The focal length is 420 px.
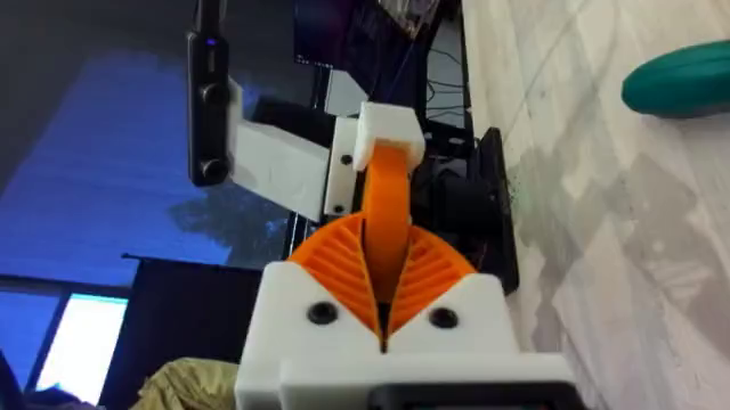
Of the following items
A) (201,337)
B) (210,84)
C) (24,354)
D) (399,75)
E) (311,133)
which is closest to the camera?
(210,84)

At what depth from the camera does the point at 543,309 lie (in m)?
0.352

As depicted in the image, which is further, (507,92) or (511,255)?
(507,92)

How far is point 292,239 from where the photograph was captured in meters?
2.290

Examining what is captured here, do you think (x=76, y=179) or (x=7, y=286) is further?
(x=76, y=179)

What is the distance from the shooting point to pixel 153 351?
1.630 m

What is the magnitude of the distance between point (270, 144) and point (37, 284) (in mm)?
2391

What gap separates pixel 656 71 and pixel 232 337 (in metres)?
1.768

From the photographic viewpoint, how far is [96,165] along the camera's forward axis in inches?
92.46

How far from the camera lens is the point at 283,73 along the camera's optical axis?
2.776 metres

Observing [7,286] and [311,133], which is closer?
[311,133]

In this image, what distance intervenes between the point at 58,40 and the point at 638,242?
10.977 ft

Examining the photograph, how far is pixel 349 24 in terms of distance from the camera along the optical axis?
1049 millimetres

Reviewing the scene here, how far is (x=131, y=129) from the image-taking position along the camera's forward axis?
247.3 centimetres

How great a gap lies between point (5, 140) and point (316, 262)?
2958 millimetres

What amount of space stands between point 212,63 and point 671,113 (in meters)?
0.297

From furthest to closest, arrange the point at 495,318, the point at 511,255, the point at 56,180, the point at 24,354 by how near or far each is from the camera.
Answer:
the point at 56,180 → the point at 24,354 → the point at 511,255 → the point at 495,318

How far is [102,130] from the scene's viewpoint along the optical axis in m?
2.436

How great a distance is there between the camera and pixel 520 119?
445mm

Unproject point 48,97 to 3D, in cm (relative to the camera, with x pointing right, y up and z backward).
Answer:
(-190.0, 60.1, -246.2)

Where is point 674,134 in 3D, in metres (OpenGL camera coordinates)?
(0.179, 0.038, -0.245)

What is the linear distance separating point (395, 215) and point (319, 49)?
195.7 centimetres

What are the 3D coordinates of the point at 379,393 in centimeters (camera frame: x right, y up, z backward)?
(0.2, -4.8, -10.3)
